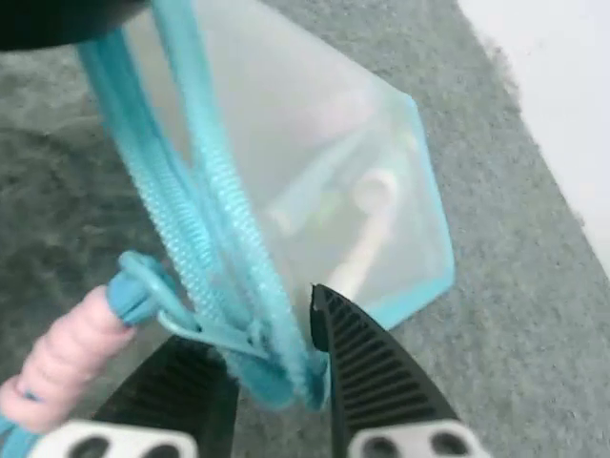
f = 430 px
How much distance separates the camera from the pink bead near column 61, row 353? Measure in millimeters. 94
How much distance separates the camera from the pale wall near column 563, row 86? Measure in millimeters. 382
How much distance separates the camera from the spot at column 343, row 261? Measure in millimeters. 207
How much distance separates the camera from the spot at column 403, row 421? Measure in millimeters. 78
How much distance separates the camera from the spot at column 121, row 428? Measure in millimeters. 71
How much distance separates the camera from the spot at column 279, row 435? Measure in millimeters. 201
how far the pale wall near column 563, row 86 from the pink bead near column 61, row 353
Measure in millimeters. 428
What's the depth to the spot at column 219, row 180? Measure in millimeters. 97
